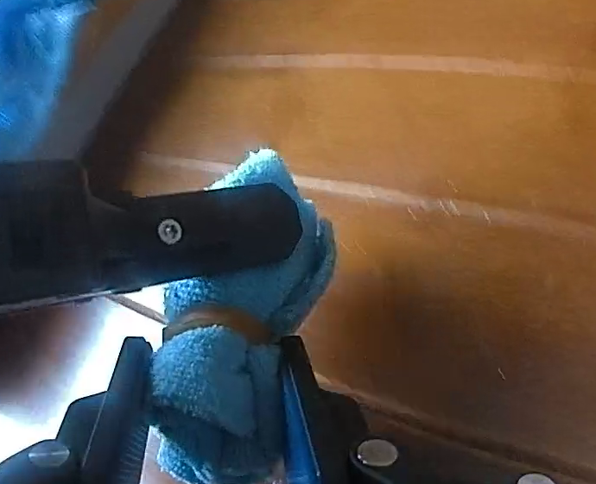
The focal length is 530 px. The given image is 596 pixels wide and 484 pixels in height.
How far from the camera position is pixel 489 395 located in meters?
0.122

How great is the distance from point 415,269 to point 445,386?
36mm

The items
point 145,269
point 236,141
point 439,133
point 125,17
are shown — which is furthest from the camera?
point 125,17

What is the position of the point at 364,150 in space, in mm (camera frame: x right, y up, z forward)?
(24, 32, 184)

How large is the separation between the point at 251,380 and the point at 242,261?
2.5 centimetres

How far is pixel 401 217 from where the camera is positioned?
162 mm

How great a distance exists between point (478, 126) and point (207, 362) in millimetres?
121

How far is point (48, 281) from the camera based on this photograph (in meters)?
0.086

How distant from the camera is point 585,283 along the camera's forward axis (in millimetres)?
127

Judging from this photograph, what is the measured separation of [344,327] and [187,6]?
9.98 inches

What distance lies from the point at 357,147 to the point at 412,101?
28mm

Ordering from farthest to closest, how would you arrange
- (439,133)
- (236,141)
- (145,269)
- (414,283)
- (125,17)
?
(125,17) → (236,141) → (439,133) → (414,283) → (145,269)

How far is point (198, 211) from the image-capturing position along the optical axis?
4.19 inches

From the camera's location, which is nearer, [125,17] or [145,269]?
[145,269]

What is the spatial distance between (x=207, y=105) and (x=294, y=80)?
4.3 cm

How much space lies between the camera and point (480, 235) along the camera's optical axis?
148 mm

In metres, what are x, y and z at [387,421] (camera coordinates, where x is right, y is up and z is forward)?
(0.024, -0.045, 0.129)

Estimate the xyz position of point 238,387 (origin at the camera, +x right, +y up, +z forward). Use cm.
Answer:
(-1.1, -2.9, 10.2)

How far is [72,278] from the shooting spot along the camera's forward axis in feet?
0.294

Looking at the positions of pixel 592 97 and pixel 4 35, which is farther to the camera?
pixel 4 35

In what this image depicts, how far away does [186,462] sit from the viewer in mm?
99

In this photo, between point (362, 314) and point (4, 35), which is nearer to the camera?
point (362, 314)

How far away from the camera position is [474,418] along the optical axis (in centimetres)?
12.1
